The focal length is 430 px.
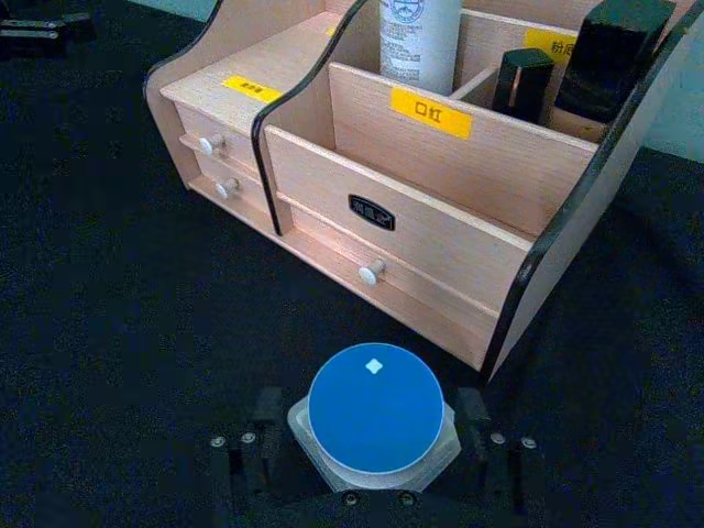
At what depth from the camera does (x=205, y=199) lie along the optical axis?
13.61 inches

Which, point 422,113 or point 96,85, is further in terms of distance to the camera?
point 96,85

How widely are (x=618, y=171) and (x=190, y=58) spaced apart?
287 millimetres

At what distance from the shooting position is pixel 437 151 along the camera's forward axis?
9.60 inches

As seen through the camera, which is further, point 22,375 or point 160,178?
point 160,178

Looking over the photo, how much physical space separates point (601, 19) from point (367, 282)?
165 mm

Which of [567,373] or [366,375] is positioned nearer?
[366,375]

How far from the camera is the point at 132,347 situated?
0.850 feet

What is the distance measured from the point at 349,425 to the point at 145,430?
0.129 m

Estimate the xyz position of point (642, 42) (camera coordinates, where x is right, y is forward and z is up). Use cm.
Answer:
(11.6, 17.0, 8.8)

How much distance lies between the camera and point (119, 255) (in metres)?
0.310

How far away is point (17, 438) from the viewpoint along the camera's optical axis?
227 millimetres

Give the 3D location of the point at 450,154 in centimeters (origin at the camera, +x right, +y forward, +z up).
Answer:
(5.6, 23.8, 6.0)

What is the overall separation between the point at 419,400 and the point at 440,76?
182 mm

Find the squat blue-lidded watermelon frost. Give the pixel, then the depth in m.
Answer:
[375, 407], 0.162 m

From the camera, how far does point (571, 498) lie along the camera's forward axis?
0.625 ft

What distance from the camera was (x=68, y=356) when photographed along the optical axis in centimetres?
25.7

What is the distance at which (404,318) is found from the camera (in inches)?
9.92
